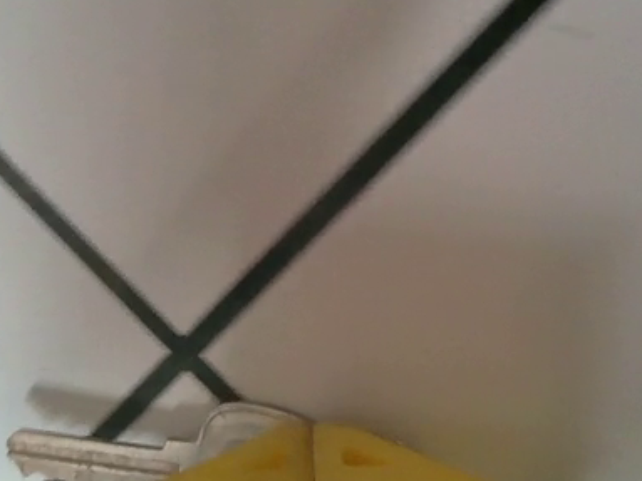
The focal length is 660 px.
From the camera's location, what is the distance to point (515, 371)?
8.7 centimetres

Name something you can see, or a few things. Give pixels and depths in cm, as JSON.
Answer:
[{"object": "silver key", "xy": [91, 455], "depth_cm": 10.9}]

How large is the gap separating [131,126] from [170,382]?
40 millimetres

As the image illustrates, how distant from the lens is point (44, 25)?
92 mm

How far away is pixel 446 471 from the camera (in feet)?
0.251

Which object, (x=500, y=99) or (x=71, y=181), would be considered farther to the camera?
(x=71, y=181)

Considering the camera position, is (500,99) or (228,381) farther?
(228,381)

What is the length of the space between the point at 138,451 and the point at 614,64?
0.089 m

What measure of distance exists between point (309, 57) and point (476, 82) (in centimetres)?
2.1

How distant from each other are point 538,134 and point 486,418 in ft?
0.125

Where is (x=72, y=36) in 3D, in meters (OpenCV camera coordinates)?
(-0.035, -0.029, 0.091)

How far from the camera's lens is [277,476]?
0.249ft

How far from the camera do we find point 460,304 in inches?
3.40

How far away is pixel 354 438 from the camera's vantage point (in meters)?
0.085

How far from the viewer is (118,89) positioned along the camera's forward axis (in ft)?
0.299

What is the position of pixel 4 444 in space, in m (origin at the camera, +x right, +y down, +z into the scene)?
(-0.057, 0.037, 0.117)

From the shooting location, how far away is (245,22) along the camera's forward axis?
0.274 ft
